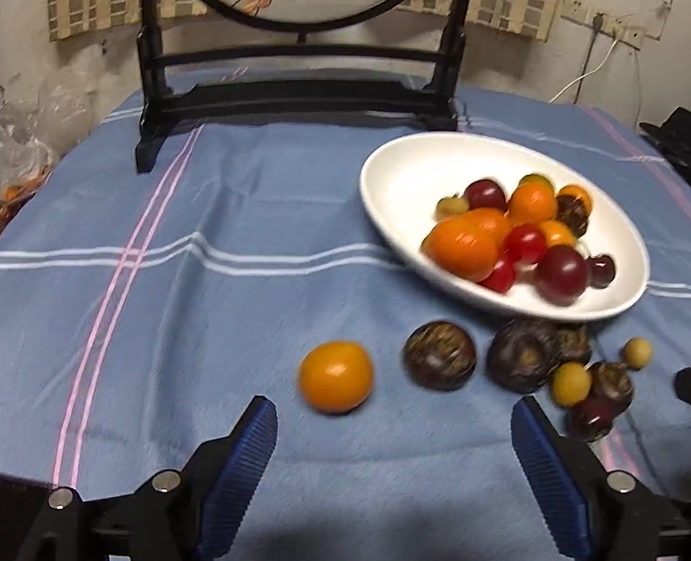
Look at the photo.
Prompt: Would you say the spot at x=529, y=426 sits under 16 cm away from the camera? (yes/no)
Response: Yes.

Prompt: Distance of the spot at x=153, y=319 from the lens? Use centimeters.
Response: 22.5

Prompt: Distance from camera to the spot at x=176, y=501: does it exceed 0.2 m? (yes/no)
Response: No.

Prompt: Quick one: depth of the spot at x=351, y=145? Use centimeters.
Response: 41.6

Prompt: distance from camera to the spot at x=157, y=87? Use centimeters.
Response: 37.4

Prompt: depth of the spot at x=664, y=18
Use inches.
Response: 30.5

